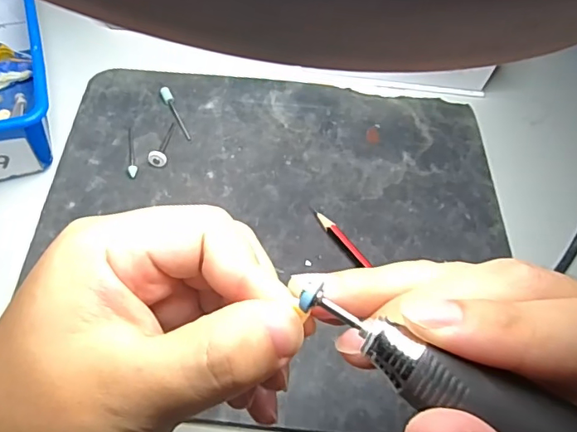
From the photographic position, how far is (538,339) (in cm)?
12.1

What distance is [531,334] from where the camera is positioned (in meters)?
0.122

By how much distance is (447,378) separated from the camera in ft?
0.413

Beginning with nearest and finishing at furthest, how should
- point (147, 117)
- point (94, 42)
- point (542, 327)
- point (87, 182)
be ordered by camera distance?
point (542, 327), point (87, 182), point (147, 117), point (94, 42)

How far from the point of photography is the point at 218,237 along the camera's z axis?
0.157 meters

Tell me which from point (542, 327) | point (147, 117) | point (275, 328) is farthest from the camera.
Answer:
point (147, 117)

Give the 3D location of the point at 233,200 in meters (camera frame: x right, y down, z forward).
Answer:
(-0.038, -0.011, 0.327)

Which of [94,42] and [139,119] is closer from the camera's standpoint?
[139,119]

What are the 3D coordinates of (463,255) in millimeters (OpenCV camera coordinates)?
(108, 23, 330)

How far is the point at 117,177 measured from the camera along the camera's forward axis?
322 millimetres

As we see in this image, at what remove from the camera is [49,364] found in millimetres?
136

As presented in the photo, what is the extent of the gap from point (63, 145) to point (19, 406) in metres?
0.234

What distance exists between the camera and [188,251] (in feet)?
0.507

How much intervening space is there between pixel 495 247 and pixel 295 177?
13.5cm

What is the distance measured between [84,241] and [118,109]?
0.227m

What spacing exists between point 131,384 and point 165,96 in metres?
0.262

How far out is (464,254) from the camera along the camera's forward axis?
1.085 feet

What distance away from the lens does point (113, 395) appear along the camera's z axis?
136 millimetres

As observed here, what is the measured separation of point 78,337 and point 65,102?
0.845ft

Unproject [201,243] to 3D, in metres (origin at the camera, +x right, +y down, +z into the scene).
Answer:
(-0.028, 0.008, 0.156)

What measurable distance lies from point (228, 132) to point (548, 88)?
10.78 inches

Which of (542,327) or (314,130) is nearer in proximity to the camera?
(542,327)

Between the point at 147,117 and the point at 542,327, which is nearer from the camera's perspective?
the point at 542,327
